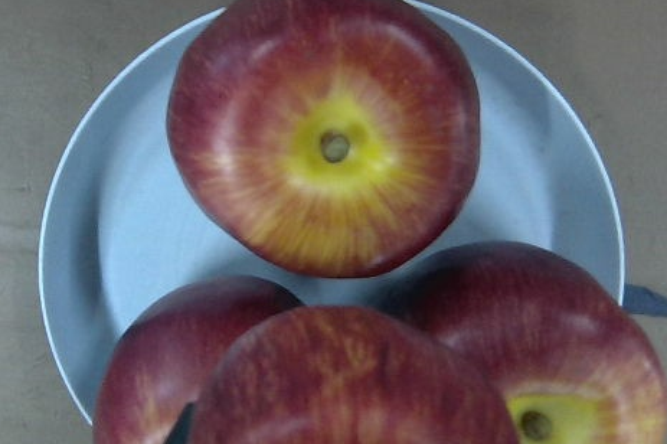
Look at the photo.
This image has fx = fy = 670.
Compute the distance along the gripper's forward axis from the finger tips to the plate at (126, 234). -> 2.7 in
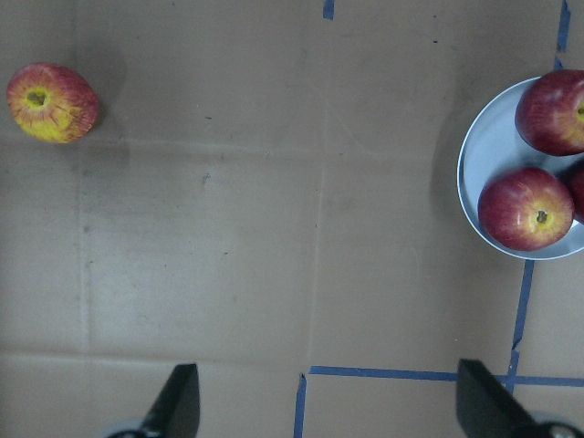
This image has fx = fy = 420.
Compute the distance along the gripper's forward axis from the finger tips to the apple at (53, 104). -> 8.6 in
